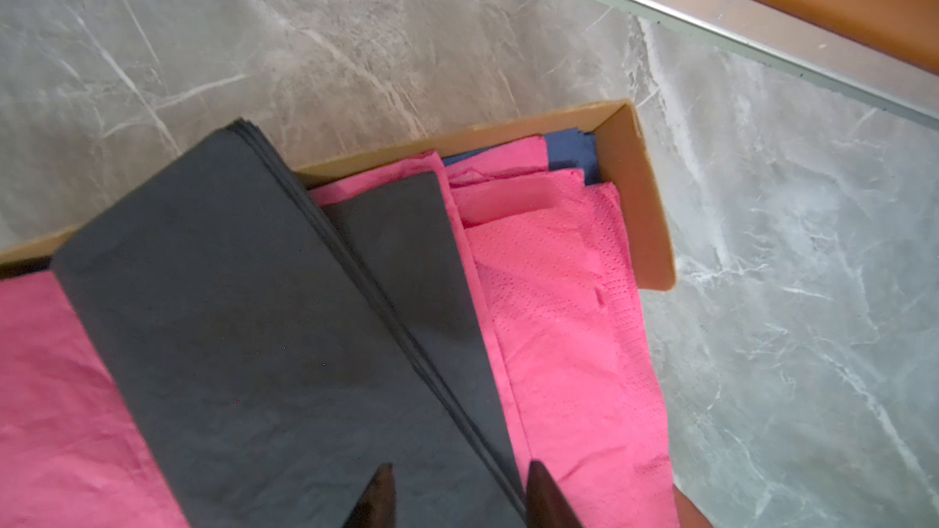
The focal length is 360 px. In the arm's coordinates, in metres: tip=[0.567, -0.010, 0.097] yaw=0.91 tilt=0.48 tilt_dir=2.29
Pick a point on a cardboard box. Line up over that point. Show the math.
Cardboard box: pixel (610, 119)
Spot straight below the gripper: (454, 427)
Offset right in the image: about 0.053 m
Offset up in the image: about 0.101 m
Image right, in the arm's axes = (cos(yaw), sin(yaw)) = (cos(0.91), sin(0.91)) = (0.614, 0.790)
Image up, in the arm's axes = (-sin(yaw), cos(yaw)) = (-0.790, 0.614)
Move = offset right * image right + offset up * image up = 0.053 * (0.614, 0.790) + 0.101 * (-0.790, 0.614) = (-0.047, 0.104) m
Target = tip + move = (0.567, -0.010) + (-0.047, 0.104) = (0.520, 0.094) m
Distance to move = sqrt((-0.047)^2 + 0.104^2) = 0.114 m
Already lined up (within 0.02 m)? 0.114 >= 0.02, so no
